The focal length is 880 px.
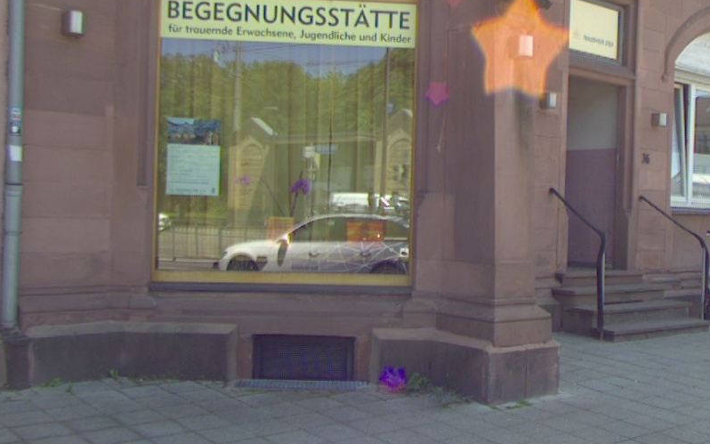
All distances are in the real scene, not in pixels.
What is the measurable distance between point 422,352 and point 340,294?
32.8 inches

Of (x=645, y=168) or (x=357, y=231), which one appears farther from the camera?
(x=645, y=168)

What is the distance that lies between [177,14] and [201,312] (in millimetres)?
2287

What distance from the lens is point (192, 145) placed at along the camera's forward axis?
23.7ft

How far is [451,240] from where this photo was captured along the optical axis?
6.95 metres

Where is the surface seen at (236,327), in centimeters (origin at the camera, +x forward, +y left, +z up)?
(682, 90, -78)

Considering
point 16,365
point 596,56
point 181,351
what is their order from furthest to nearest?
point 596,56 → point 181,351 → point 16,365

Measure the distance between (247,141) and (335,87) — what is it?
88 cm

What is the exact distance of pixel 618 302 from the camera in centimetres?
1002

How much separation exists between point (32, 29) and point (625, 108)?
725 centimetres

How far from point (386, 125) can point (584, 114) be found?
4809mm

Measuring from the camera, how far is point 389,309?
698cm

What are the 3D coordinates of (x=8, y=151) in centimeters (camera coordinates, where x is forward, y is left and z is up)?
(630, 240, 47)

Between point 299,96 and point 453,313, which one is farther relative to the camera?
point 299,96

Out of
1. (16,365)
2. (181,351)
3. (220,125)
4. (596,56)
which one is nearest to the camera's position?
(16,365)

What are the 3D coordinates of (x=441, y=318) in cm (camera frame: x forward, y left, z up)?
(686, -68, -73)

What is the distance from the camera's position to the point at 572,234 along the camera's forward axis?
11.7 meters

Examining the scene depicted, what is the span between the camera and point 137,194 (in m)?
6.92

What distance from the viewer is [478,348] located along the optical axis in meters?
6.45

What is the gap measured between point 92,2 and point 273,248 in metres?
2.40

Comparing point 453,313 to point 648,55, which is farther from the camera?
point 648,55

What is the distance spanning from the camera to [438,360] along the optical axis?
6.76 meters

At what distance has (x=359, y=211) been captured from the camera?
25.2 ft
